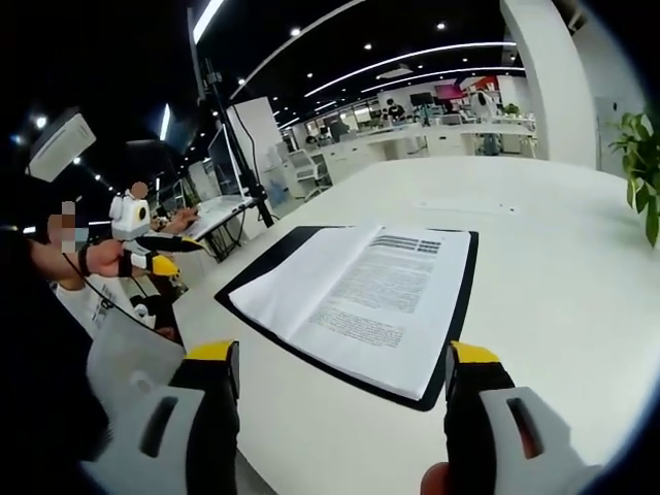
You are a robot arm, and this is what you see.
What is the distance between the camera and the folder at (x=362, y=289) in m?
0.31
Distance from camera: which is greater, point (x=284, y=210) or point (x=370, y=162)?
point (x=284, y=210)
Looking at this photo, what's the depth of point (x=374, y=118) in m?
4.87
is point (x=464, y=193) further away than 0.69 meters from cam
no
